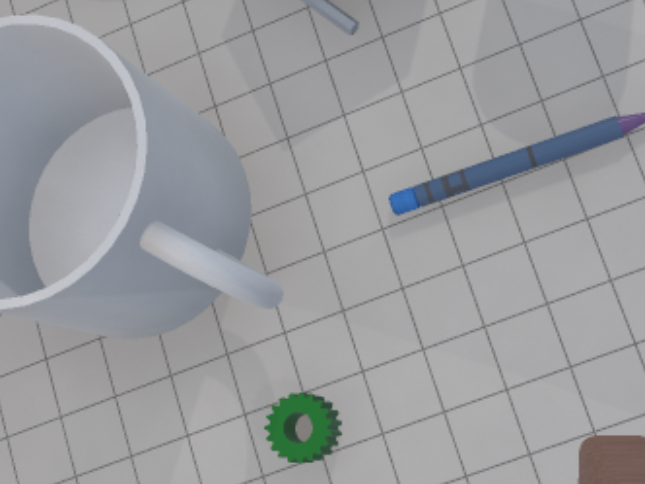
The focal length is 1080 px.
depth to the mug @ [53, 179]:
425 mm
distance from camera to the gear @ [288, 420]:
374 mm
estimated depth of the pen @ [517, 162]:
369 mm
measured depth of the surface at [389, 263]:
384 mm
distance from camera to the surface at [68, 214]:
420 mm
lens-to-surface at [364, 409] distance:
377 mm
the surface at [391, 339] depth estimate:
379 mm
